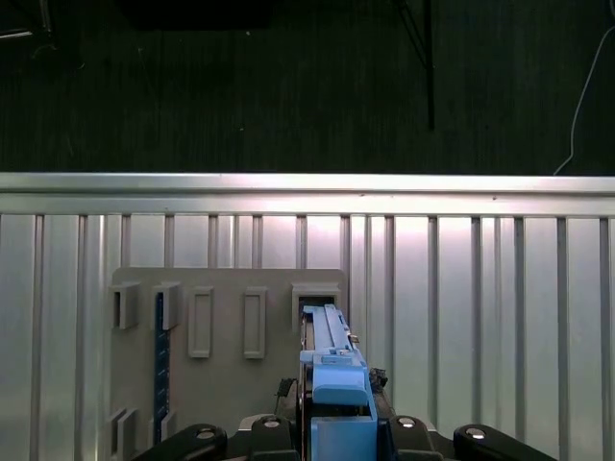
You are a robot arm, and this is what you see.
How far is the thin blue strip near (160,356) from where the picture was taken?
31.2 centimetres

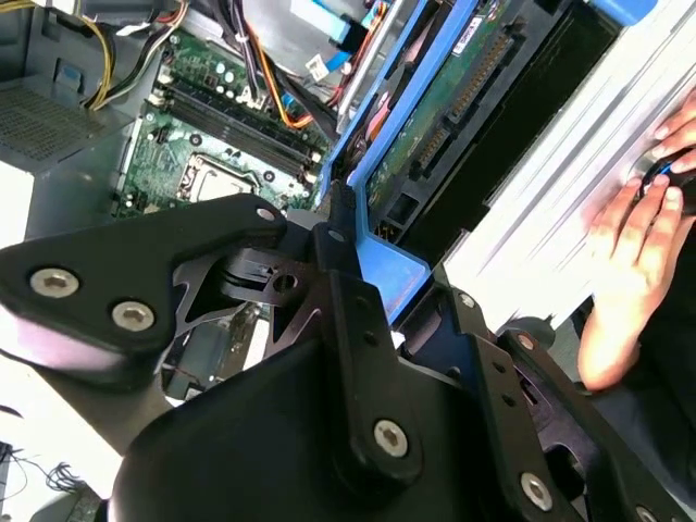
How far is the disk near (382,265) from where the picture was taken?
13.2 centimetres

